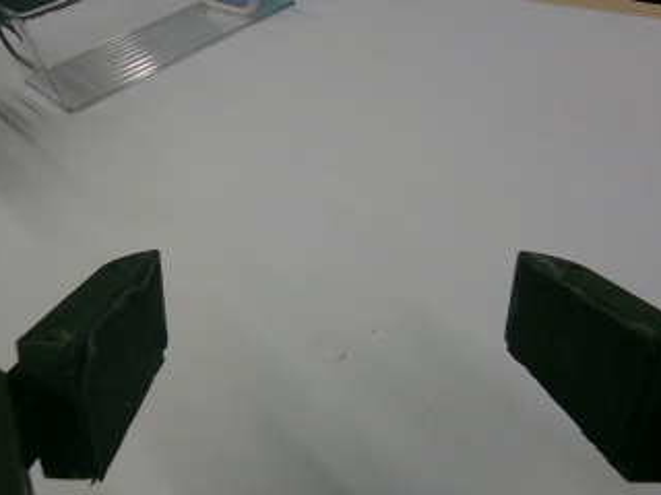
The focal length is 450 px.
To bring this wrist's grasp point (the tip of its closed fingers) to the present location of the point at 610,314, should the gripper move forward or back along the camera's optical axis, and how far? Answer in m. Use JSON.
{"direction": "back", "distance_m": 0.039}

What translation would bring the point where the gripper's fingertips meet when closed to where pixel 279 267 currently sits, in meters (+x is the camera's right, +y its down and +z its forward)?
(-0.025, 0.003, 0.104)

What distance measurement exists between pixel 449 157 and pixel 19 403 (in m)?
0.246

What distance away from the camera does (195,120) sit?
310mm

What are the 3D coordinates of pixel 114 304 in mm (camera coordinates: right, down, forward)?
(-35, 9, 70)

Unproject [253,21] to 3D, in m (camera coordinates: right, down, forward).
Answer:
(-0.074, -0.214, 0.419)

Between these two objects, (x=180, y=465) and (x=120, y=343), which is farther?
(x=180, y=465)

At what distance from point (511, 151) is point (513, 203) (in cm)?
4.4

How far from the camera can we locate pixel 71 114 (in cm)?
32.6

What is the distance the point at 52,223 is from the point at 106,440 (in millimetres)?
223

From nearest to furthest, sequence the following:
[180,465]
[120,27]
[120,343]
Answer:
1. [120,343]
2. [180,465]
3. [120,27]

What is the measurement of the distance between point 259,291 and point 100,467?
0.470ft

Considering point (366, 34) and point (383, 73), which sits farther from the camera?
point (366, 34)

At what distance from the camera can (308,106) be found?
31.3 centimetres

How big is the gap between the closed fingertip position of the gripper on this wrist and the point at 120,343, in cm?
5.5

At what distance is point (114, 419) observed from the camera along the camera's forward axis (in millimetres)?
69

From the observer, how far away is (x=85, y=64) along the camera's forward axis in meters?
0.378

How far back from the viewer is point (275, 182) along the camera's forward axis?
0.851 feet

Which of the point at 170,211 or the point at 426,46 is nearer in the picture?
the point at 170,211

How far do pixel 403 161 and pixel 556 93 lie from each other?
12.4cm

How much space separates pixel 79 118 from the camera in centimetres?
32.2

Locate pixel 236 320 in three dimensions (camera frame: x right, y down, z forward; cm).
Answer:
(-4.2, 3.3, 19.7)

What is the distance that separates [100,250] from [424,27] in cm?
31.9

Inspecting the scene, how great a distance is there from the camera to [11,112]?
1.099 feet

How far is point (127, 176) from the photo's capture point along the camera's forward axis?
0.890ft

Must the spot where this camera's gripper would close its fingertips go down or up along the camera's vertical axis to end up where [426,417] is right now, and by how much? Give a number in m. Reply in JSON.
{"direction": "down", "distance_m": 0.056}

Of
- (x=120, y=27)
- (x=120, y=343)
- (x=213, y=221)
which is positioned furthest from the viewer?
(x=120, y=27)
